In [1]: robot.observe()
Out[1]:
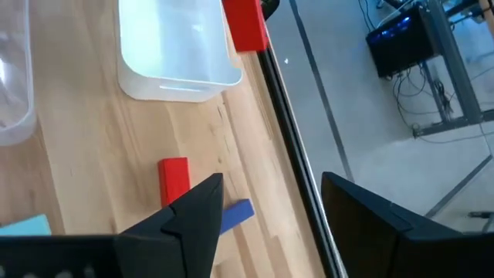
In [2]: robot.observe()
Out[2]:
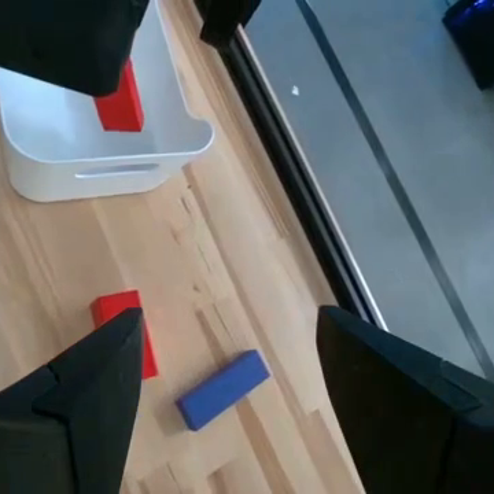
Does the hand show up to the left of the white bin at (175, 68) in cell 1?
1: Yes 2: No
2: No

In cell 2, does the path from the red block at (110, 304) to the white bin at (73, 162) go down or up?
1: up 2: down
1: up

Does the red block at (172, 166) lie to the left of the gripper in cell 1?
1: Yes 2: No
1: Yes

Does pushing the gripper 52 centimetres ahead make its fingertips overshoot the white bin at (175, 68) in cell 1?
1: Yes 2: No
1: Yes

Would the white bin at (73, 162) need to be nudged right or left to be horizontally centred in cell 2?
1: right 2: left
1: right

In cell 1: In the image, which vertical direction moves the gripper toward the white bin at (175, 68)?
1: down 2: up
2: up

